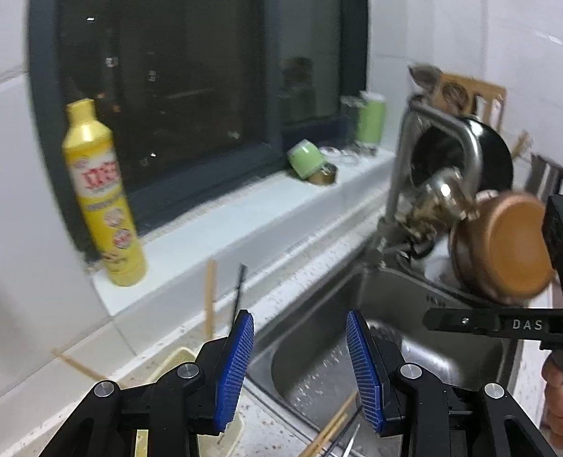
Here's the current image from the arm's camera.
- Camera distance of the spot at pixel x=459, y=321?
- 17.5 cm
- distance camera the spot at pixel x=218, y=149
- 50.0 cm
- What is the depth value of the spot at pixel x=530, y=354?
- 32.9 cm
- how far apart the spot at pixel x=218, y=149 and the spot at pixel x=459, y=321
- 46.0 cm
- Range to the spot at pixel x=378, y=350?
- 8.8 cm
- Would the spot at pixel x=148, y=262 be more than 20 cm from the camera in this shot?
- yes
